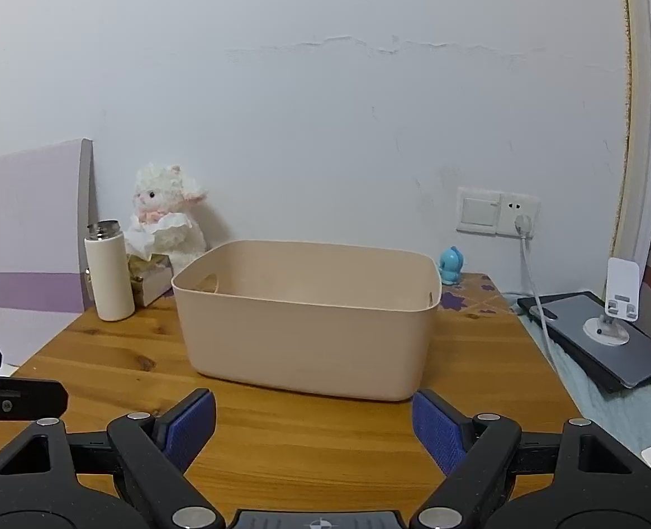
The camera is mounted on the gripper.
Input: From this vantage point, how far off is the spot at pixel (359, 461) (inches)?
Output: It's roughly 13.7 inches from the lens.
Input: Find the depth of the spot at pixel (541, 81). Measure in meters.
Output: About 0.696 meters.
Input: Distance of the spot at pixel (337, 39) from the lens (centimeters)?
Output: Estimated at 70.7 centimeters.
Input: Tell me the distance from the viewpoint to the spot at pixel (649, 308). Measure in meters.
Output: 0.708 meters or so.
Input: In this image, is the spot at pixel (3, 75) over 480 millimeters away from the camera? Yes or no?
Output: yes
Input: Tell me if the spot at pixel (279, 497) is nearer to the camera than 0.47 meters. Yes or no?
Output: yes
